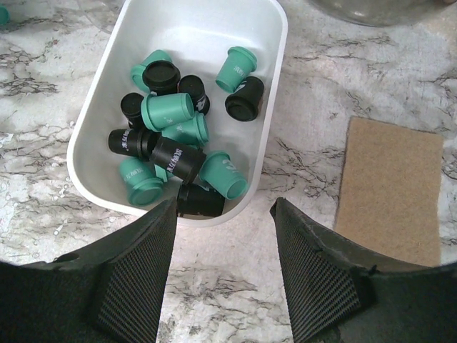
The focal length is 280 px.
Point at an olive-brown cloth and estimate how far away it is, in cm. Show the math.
Position in the image: (388, 211)
Edge pixels: (341, 184), (437, 198)
Span in the image = √((437 − 341)² + (198 − 184)²) = 97 px
Physical span ≈ 10.0 cm
Depth = focal length × physical span / span in the image = 280 × 10.0 / 97 = 28.9 cm
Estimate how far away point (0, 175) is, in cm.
29.6
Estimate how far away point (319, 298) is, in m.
0.08
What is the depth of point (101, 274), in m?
0.06
